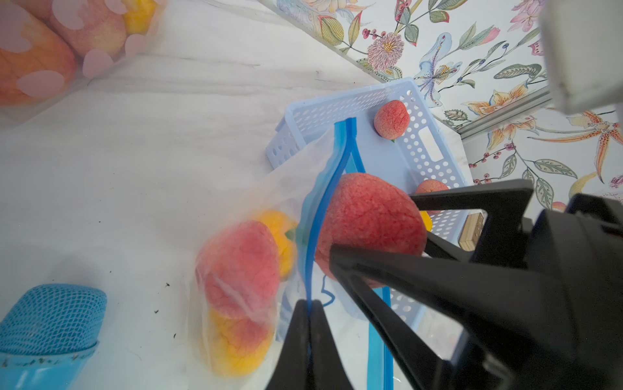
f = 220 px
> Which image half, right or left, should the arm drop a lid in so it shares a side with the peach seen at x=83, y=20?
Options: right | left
left
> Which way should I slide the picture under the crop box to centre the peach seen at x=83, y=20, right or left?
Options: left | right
right
